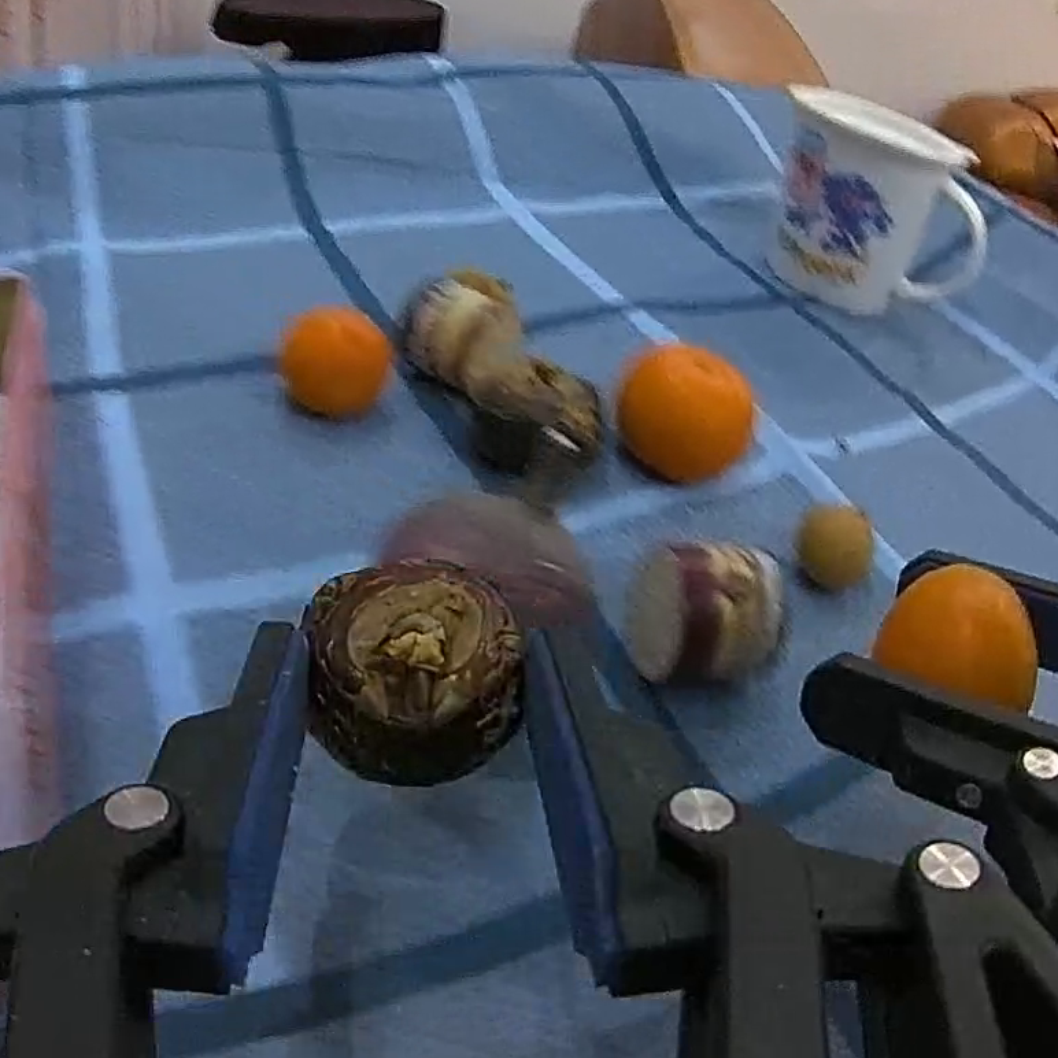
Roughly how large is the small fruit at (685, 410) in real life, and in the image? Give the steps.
True span: about 4.4 cm
Edge pixels: (685, 344), (685, 483)
Apparent span = 483 - 344 = 139 px
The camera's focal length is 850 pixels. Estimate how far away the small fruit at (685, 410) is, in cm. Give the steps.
Depth = focal length * true span / apparent span = 850 * 4.4 / 139 = 26.9 cm
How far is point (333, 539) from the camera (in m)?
0.230
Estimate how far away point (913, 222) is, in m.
0.357
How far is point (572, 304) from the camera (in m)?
0.351
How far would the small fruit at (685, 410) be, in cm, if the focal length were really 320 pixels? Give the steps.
Depth = focal length * true span / apparent span = 320 * 4.4 / 139 = 10.1 cm
